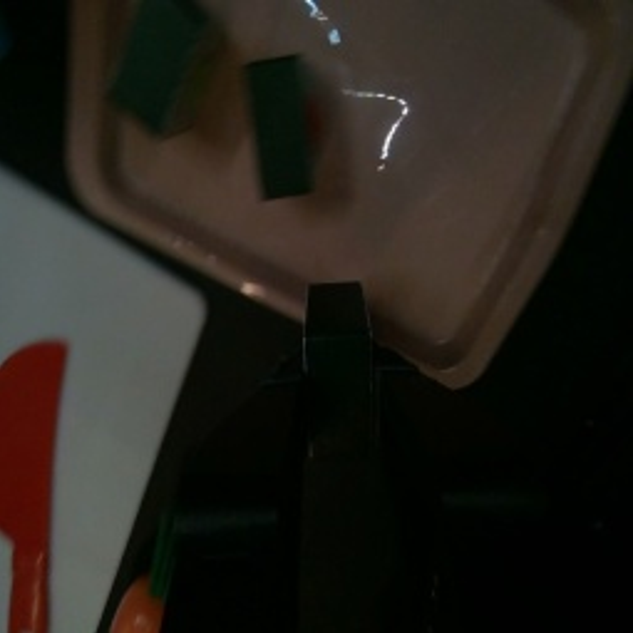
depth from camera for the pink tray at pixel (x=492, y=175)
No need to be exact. 18 cm
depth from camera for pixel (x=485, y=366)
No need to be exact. 21 cm
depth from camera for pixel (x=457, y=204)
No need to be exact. 19 cm
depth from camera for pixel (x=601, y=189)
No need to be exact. 19 cm
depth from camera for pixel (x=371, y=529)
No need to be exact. 24 cm
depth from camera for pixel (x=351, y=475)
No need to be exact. 23 cm
